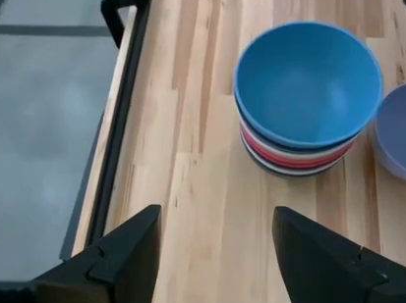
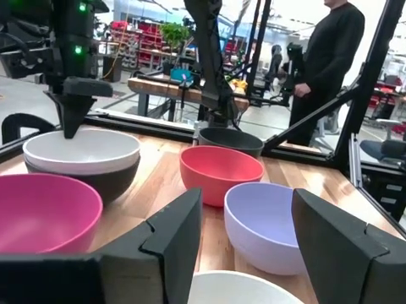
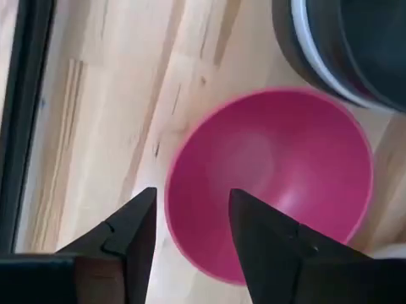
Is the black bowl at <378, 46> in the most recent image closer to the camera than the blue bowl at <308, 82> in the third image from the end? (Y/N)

Y.

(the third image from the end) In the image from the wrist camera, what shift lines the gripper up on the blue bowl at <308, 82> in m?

0.131 right and 0.019 up

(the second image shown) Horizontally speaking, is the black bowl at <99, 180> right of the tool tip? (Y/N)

N.

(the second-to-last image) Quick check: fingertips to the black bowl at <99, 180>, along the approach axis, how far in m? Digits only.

0.222

